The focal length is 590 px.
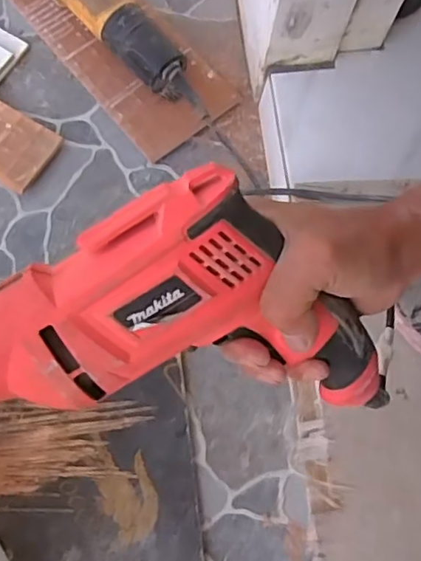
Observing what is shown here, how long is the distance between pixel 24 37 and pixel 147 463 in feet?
1.680

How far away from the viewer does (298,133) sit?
0.601 metres

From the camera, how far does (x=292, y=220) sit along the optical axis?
0.296 metres

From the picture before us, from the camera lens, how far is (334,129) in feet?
1.991

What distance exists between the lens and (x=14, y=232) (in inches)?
25.29

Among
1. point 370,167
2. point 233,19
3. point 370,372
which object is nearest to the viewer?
point 370,372

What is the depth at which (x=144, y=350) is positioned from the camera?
0.914ft

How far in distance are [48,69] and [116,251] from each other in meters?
0.511

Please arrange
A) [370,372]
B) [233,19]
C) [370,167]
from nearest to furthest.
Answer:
[370,372] → [370,167] → [233,19]

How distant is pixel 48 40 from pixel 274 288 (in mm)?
557

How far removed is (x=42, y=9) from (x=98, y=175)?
0.757 ft

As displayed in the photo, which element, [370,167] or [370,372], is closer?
[370,372]

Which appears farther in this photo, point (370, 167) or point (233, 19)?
point (233, 19)

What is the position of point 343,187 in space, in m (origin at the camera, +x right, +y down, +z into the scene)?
(0.129, -0.092, 0.576)

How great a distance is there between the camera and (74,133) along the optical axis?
67.6 cm

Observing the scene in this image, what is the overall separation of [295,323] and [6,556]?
423 mm

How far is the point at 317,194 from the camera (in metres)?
0.572

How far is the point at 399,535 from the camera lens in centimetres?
50.5

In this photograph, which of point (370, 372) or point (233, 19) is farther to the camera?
point (233, 19)

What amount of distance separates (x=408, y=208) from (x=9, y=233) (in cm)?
46.3

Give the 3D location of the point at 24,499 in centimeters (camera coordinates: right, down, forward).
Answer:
(-17.7, 20.6, 57.7)

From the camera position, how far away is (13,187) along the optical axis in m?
0.639

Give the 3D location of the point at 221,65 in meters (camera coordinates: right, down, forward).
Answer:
(0.012, -0.261, 0.698)
